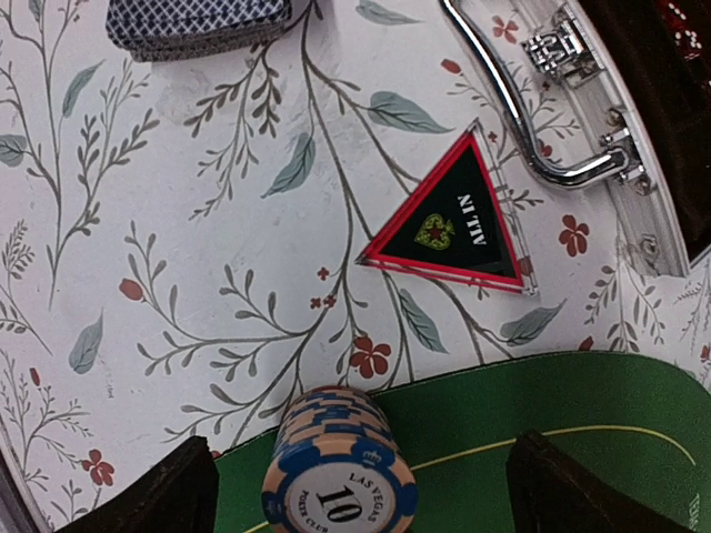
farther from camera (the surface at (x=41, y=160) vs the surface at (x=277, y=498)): surface at (x=41, y=160)
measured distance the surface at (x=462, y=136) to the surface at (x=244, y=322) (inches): 4
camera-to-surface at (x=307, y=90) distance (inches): 5
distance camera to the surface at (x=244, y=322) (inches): 5
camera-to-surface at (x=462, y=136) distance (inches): 5
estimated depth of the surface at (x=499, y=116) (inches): 5
